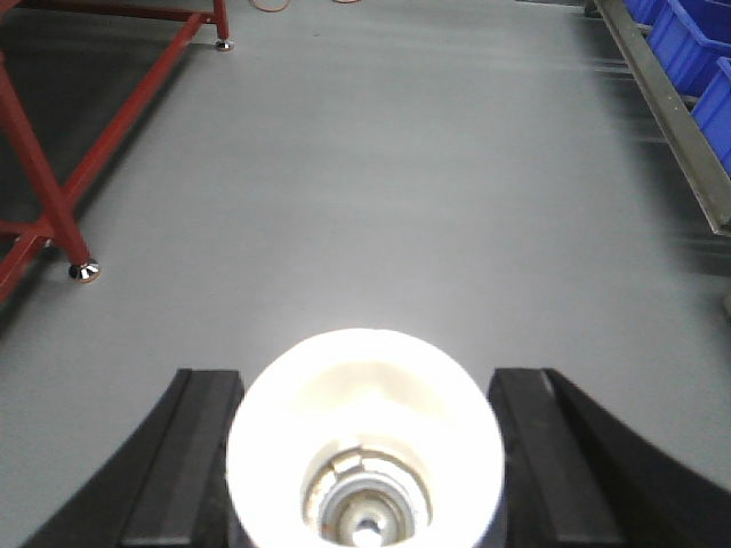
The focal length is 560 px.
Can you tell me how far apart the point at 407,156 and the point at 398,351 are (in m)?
1.820

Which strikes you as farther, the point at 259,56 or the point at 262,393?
the point at 259,56

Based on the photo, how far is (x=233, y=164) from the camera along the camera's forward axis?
6.322 ft

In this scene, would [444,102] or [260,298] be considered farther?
[444,102]

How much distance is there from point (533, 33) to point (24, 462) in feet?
8.388

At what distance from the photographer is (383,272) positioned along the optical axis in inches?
63.77

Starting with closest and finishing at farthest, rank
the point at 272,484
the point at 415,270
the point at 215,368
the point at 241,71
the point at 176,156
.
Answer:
the point at 272,484
the point at 215,368
the point at 415,270
the point at 176,156
the point at 241,71

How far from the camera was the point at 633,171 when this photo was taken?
1.982 metres

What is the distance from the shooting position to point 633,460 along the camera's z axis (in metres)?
0.092

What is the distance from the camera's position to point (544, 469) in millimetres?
100

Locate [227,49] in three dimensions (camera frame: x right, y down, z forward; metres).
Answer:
(-0.593, -0.895, 2.464)

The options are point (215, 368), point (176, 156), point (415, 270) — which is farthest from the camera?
point (176, 156)

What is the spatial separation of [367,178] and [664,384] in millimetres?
1052

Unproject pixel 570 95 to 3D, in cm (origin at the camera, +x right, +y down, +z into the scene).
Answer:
(83.0, -65.1, 230.3)

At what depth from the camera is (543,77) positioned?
2.392 metres

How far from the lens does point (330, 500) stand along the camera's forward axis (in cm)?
11.7

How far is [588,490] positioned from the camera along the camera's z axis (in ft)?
0.313

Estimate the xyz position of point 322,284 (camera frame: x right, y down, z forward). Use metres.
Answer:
(-0.118, 0.081, 1.576)

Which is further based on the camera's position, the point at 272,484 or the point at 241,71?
the point at 241,71

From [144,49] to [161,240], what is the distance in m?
1.196

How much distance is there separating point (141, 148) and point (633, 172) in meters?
1.709

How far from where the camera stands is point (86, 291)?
1537 millimetres

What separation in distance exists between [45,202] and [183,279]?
15.32 inches
